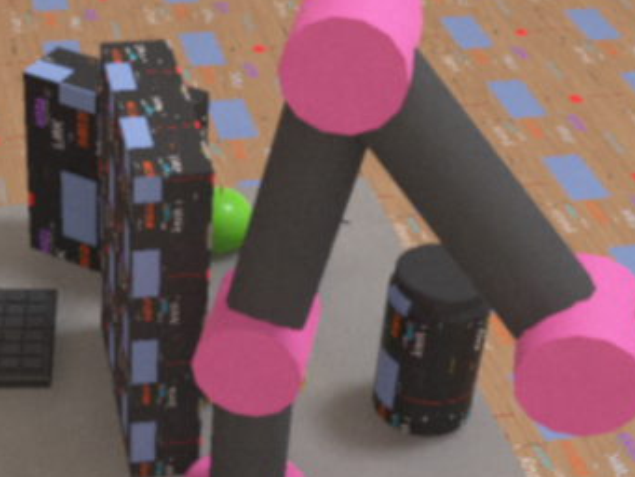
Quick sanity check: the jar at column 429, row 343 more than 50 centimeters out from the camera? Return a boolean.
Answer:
true
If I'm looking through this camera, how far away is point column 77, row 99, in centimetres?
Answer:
From the viewpoint of this photo, point column 77, row 99 is 125.0 centimeters away.
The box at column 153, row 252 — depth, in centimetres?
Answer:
Along the camera's viewing axis, the box at column 153, row 252 is 100.2 centimeters out.
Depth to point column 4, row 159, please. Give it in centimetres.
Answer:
The estimated depth of point column 4, row 159 from the camera is 285.9 centimeters.
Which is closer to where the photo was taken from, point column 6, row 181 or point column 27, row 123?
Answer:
From the camera's viewpoint, the closer of point column 6, row 181 and point column 27, row 123 is point column 27, row 123.
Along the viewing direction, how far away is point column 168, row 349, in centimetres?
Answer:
Looking through the camera, point column 168, row 349 is about 105.7 centimeters away.
